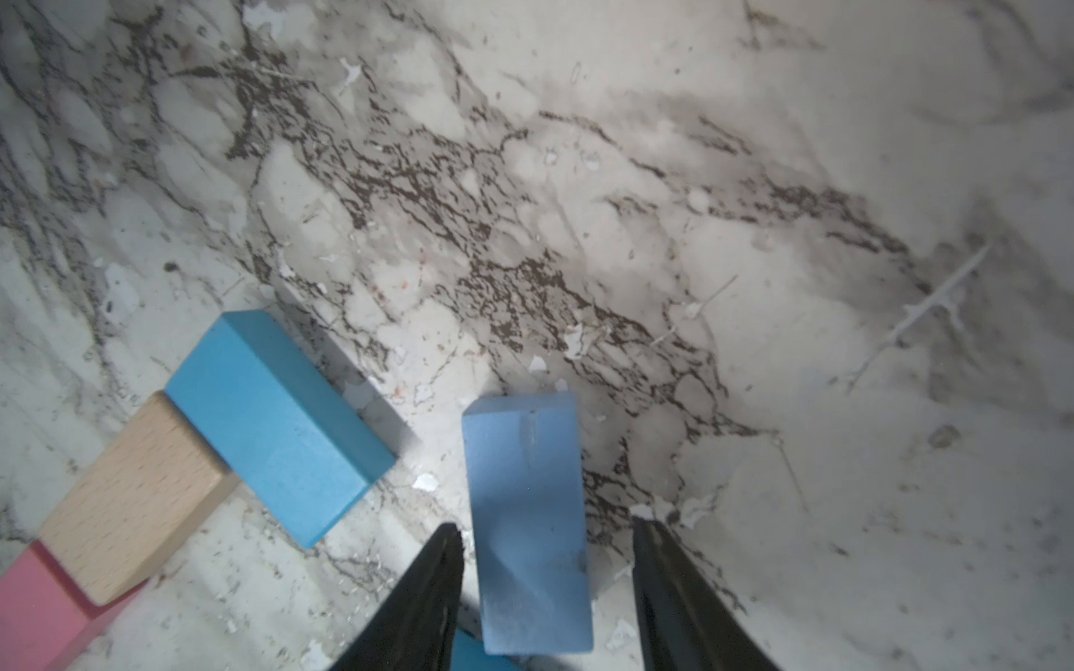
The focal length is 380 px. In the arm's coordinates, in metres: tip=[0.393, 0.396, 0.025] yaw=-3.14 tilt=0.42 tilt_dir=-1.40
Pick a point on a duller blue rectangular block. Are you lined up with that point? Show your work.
Duller blue rectangular block: pixel (526, 511)
Going straight down, the gripper lands at: (542, 547)
Offset right in the picture ≈ -0.004 m
Offset up in the picture ≈ 0.010 m
Picture right, in the arm's axes = (cos(yaw), sin(yaw)) = (cos(-3.14), sin(-3.14)) = (-1.000, -0.002)
Picture up, in the arm's axes = (-sin(yaw), cos(yaw)) = (0.002, -1.000)
Move = offset right * picture right + offset up * picture up = -0.004 * (-1.000, -0.002) + 0.010 * (0.002, -1.000) = (0.004, -0.010) m
Goal = tip + move = (0.393, 0.396) + (0.004, -0.010) = (0.397, 0.386) m
Length of the move = sqrt(0.004^2 + (-0.010)^2) = 0.011 m
Lined up (within 0.02 m)? 0.011 < 0.02, so yes
